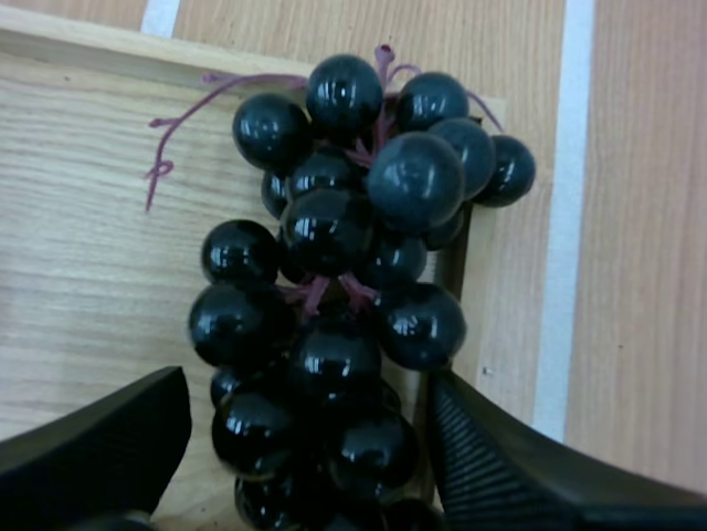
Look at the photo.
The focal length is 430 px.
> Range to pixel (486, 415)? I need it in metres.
The camera is 0.09 m from pixel (486, 415).
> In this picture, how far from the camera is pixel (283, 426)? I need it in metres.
I'd say 0.09 m.
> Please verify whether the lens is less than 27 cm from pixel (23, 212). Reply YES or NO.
YES
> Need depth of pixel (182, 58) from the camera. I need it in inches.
The camera is 5 in from pixel (182, 58).
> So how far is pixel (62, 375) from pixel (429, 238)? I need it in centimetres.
They're about 12 cm apart.
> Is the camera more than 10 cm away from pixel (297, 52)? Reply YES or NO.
YES
